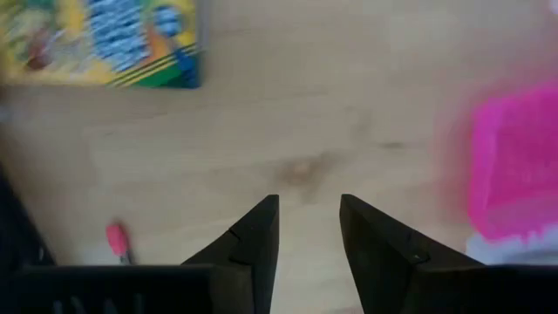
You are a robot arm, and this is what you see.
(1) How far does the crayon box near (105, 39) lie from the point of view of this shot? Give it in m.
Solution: I'd say 0.147m.
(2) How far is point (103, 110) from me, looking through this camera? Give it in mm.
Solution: Its depth is about 188mm.
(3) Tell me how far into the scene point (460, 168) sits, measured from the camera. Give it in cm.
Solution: 25.3cm from the camera.
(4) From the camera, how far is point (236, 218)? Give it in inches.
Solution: Approximately 9.5in.
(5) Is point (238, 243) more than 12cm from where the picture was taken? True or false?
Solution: false
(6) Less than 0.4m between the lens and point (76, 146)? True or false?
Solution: true
